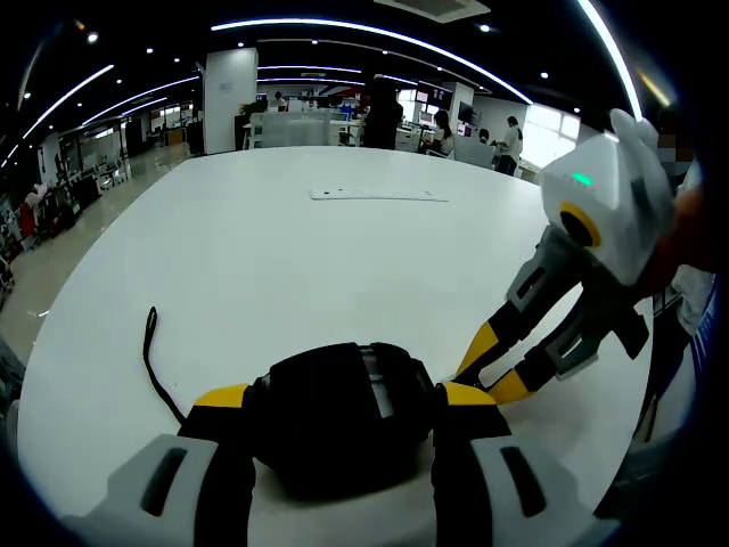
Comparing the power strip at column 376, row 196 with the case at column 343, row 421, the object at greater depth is the power strip.
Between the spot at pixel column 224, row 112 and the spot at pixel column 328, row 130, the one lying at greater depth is the spot at pixel column 224, row 112.
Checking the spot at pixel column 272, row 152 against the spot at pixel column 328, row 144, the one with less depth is the spot at pixel column 272, row 152.
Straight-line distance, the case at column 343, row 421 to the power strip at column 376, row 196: 422 mm.
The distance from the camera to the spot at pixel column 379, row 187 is 487 mm.
